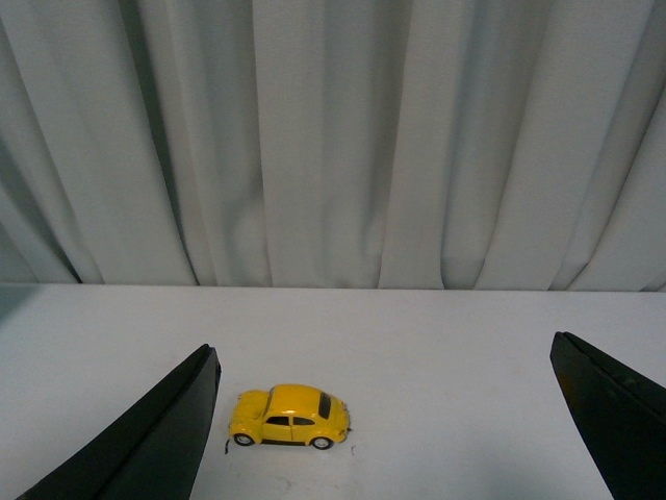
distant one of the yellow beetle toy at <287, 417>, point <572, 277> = point <572, 277>
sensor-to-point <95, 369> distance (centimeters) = 44.8
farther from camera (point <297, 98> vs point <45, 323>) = point <45, 323>
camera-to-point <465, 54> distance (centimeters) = 36.5
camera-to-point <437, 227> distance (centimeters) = 48.1
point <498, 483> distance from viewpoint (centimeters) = 33.1
